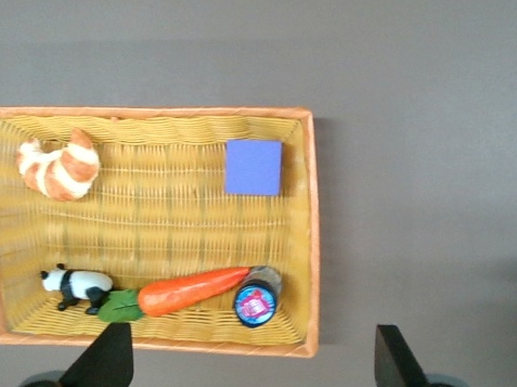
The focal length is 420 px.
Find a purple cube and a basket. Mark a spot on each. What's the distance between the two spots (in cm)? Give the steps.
Purple cube: at (253, 159), depth: about 46.7 cm
Basket: at (157, 218), depth: about 54.3 cm
Offset in the image plane: about 14.6 cm
Depth offset = 54.3 - 46.7 = 7.6 cm
Straight-line distance = sqrt(offset in the image plane^2 + depth offset^2) = sqrt(14.6^2 + 7.6^2) = 16.5 cm
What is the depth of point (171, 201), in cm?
54.1
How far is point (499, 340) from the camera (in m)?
0.531
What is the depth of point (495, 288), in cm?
52.8
